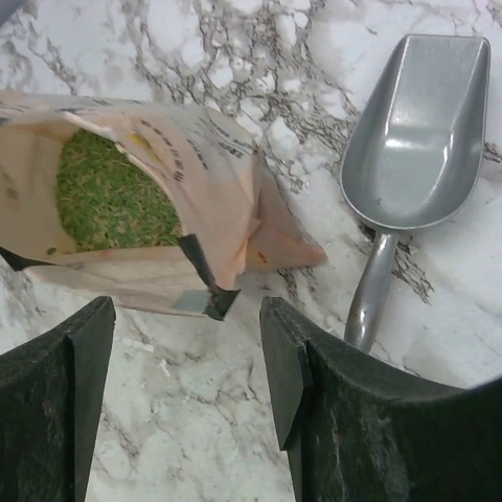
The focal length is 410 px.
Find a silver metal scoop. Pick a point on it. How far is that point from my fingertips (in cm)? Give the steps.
Where the fingertips would meet: pixel (186, 303), depth ≈ 14.9 cm
Silver metal scoop: pixel (411, 159), depth ≈ 29.6 cm
Forward = object depth − fingertip depth = 29.6 − 14.9 = 14.7 cm
Right of the fingertips ≈ 15.6 cm
Down from the fingertips ≈ -8.6 cm
Total distance = √(forward² + right² + down²) = √(14.7² + 15.6² + (-8.6)²) = 23.1 cm
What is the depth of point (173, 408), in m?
0.340
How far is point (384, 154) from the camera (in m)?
0.305
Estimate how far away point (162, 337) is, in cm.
35.5
